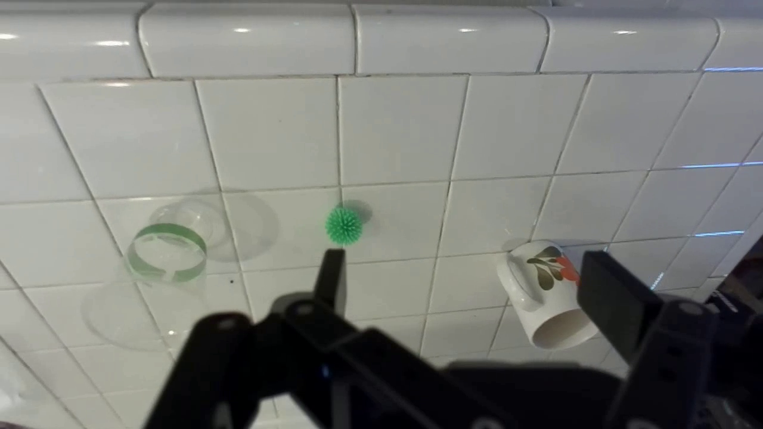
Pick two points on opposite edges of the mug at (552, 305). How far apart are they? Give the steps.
Physical size ~ 13.2 cm
Opposite edges: (523, 245), (572, 346)
Apparent size = sqrt((572 - 523)**2 + (346 - 245)**2) = 112 px
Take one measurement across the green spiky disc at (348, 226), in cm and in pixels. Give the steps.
Physical size ~ 3.7 cm
Opposite edges: (325, 226), (362, 226)
Apparent size = 362 - 325 = 37 px
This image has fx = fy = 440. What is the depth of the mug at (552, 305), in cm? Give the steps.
Distance = focal length * physical size / apparent size = 440 * 13.2 / 112 = 51.9 cm
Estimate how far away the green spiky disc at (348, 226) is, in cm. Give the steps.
Distance = focal length * physical size / apparent size = 440 * 3.7 / 37 = 44.0 cm
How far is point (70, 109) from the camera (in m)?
0.34
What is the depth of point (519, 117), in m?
0.40
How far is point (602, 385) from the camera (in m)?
0.09
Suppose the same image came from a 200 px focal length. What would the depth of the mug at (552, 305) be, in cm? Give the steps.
Distance = focal length * physical size / apparent size = 200 * 13.2 / 112 = 23.6 cm
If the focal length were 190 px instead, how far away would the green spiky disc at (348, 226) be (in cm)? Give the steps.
Distance = focal length * physical size / apparent size = 190 * 3.7 / 37 = 19.0 cm
